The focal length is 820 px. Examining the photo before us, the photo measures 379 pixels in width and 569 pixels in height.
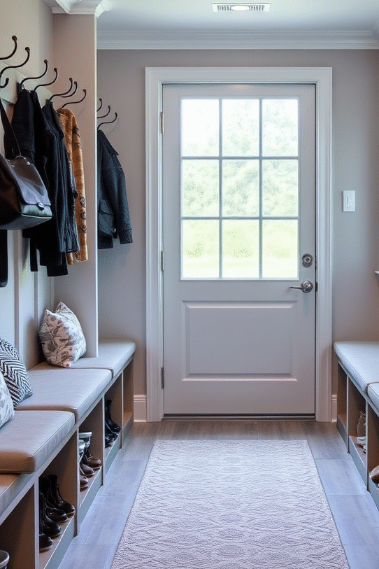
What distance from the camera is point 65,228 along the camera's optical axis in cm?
372

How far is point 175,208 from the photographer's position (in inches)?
200

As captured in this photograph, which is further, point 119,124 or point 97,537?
point 119,124

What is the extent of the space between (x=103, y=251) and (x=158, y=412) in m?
1.06

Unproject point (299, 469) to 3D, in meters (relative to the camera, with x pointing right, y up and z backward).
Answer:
(0.55, -0.93, -4.13)

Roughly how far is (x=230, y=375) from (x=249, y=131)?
152 centimetres

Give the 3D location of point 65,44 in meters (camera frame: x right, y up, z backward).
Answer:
(-0.66, 1.27, -4.36)

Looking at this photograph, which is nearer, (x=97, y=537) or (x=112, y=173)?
(x=97, y=537)

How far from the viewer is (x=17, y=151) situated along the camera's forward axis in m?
3.20

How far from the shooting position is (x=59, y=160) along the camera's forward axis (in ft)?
12.1

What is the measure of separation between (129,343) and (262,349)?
0.83 m

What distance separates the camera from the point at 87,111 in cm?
436

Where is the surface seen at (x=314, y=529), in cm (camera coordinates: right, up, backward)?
(51, -99, -334)

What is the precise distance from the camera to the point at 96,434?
4.01 m

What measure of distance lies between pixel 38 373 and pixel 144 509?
0.81m

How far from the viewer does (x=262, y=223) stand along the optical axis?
5091 millimetres

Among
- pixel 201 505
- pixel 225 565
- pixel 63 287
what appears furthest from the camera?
pixel 63 287

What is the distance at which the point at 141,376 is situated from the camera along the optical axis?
17.0ft

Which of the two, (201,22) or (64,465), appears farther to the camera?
(201,22)

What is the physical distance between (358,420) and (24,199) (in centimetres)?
234

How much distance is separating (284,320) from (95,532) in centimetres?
212

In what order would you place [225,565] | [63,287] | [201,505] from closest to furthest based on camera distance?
[225,565]
[201,505]
[63,287]

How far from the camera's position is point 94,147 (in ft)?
14.3
